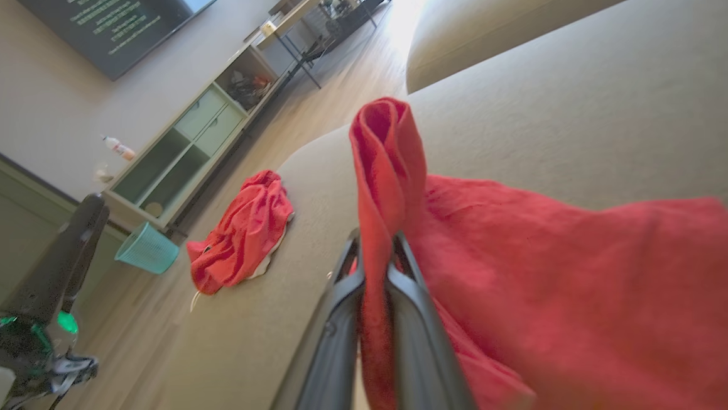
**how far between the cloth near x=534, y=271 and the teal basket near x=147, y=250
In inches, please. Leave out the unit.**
78.8

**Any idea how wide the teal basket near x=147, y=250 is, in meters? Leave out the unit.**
0.266

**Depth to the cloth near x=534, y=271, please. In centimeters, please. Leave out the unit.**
15.0

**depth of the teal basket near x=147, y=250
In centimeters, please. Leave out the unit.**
166.5

